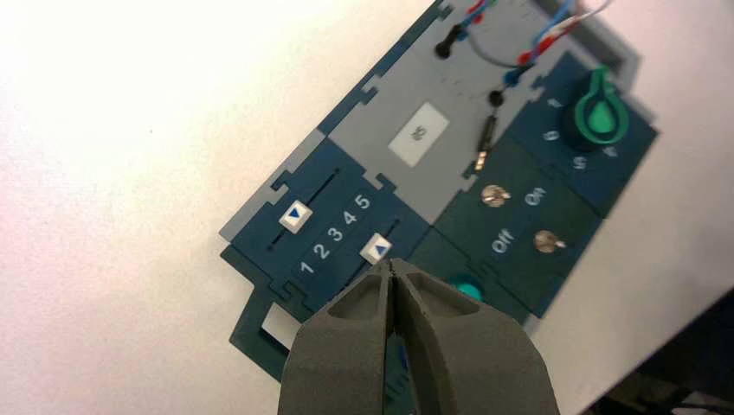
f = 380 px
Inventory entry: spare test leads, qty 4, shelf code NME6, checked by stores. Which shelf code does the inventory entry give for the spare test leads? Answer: The shelf code for the spare test leads is NME6.
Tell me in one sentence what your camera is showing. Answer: Two dark gripper fingers reach over a blue, green and grey board of controls with wires at its top, lying on a pale surface.
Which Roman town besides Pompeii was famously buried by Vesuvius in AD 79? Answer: Herculaneum
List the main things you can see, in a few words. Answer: Panel board, sliders, metal switches, green knob, wires, gripper fingers
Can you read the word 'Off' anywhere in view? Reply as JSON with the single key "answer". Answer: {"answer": "yes"}
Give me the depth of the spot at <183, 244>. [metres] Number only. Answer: 0.32
